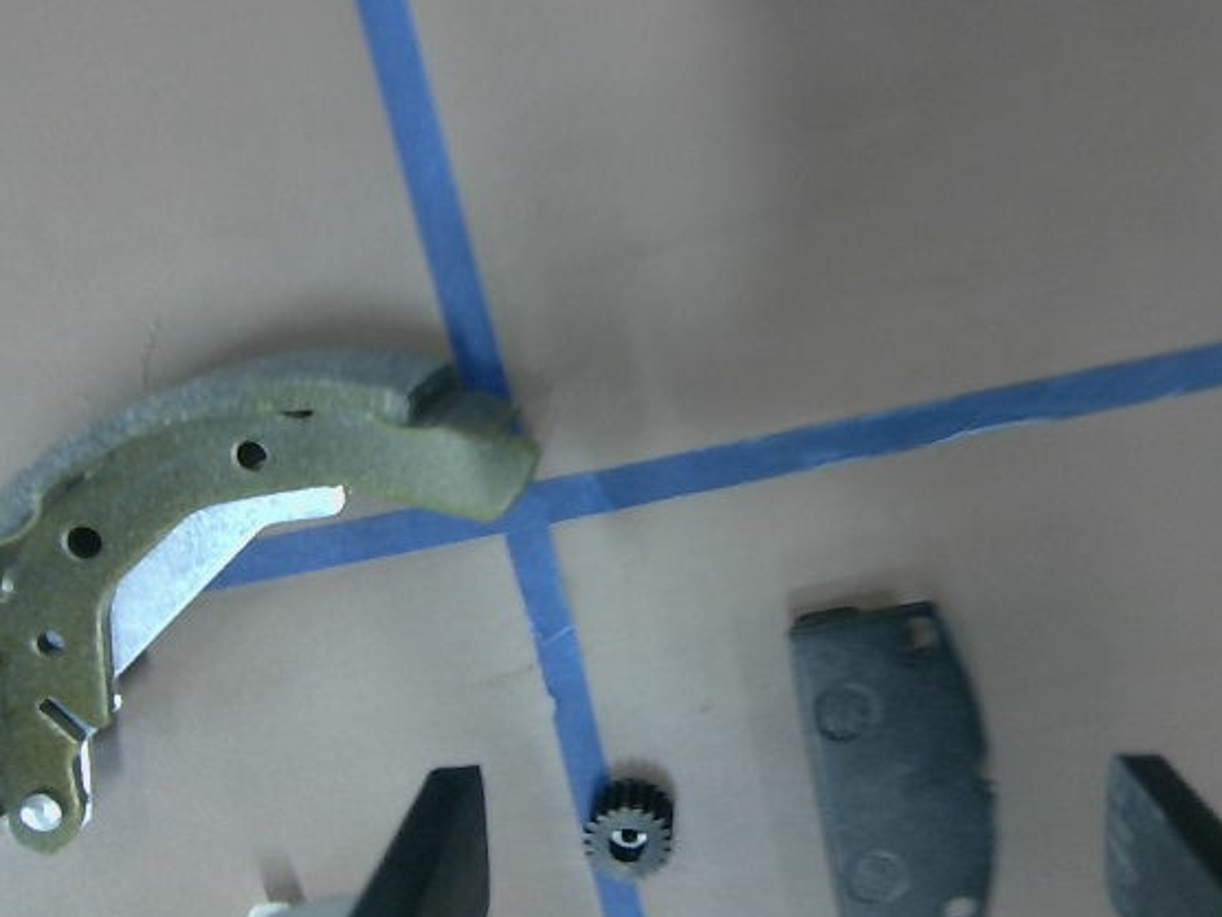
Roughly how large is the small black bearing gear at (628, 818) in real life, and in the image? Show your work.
Real size ≈ 2.4 cm
Opposite edges: (628, 779), (628, 878)
Size in the image = 878 - 779 = 99 px
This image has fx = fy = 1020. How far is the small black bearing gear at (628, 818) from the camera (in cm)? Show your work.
Distance = focal length × real size / size in the image = 1020 × 2.4 / 99 = 24.7 cm
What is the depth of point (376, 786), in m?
0.246
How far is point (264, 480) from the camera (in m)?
0.210
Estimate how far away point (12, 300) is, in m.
0.215
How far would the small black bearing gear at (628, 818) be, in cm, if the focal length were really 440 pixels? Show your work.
Distance = focal length × real size / size in the image = 440 × 2.4 / 99 = 10.7 cm
